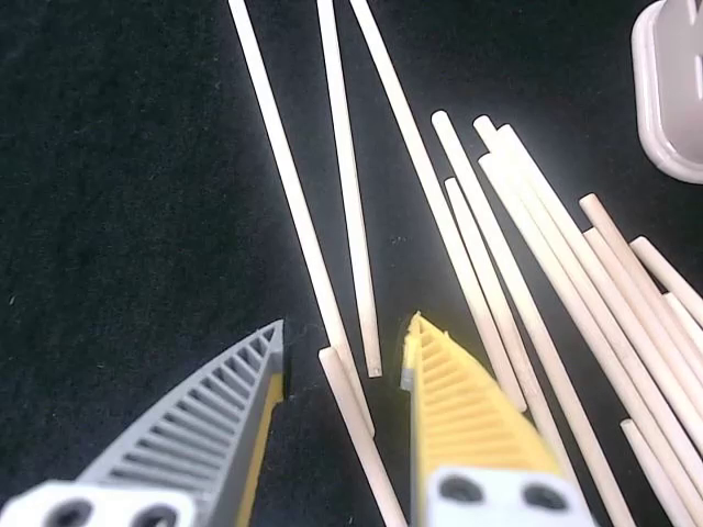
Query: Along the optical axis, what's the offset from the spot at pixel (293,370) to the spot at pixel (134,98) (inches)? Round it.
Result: 1
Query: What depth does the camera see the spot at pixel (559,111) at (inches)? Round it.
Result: 7
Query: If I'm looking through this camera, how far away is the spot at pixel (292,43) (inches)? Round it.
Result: 8
